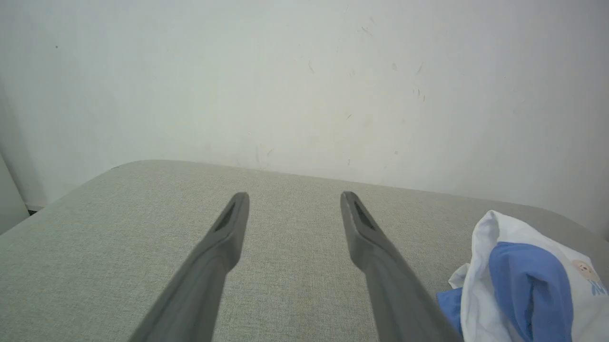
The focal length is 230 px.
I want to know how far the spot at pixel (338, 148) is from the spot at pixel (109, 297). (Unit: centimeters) The distance is about 53 cm.
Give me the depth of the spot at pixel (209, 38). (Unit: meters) It's about 0.52 m away.
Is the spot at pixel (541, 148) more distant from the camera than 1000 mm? nope
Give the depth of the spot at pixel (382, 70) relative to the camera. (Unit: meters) I'd estimate 0.55 m.
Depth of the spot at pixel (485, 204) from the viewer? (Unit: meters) About 0.47 m.
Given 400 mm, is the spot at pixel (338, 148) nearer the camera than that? nope
